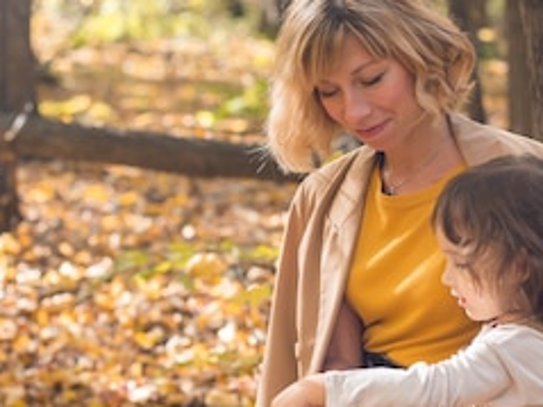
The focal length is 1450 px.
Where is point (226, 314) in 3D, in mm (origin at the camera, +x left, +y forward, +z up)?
(203, 6493, -498)

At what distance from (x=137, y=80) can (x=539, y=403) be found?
1134cm

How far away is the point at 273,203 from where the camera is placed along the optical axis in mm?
8681

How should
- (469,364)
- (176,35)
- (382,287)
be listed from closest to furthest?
(469,364)
(382,287)
(176,35)

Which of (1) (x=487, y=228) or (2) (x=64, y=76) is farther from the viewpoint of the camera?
(2) (x=64, y=76)

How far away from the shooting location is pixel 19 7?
819 centimetres

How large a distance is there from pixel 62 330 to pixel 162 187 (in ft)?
9.12

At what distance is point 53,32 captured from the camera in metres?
17.8

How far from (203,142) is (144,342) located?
4.80ft

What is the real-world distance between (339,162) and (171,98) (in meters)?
9.20

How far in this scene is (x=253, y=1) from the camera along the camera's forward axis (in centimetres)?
2097

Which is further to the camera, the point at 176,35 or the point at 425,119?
the point at 176,35

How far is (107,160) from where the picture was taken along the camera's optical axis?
7387mm

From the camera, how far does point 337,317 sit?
308 cm

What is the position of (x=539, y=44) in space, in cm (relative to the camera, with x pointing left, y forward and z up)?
(-73, 397, 43)

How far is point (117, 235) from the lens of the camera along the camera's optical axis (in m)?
7.88

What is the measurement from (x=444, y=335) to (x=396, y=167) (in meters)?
0.41

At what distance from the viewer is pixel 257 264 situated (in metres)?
7.11

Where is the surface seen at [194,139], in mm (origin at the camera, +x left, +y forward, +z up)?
(389, 7306, 320)

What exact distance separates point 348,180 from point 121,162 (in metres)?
4.24

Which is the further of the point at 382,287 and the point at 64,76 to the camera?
the point at 64,76

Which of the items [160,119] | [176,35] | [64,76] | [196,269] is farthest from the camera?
[176,35]

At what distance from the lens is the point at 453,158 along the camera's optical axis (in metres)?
3.09
